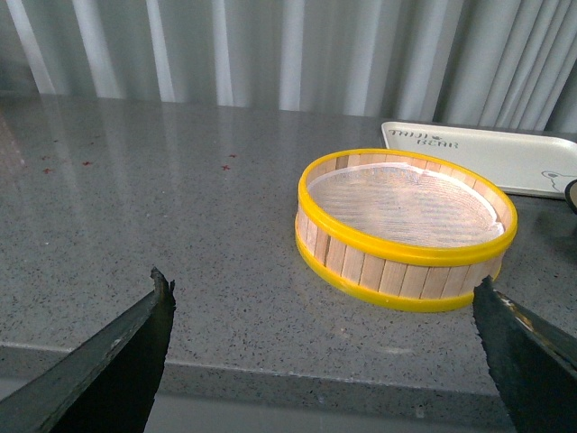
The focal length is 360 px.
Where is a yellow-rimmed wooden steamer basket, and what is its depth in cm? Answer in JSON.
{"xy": [389, 272], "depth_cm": 30.5}
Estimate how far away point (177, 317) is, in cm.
30.4
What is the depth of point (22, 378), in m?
0.29
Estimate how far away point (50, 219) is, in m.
0.42
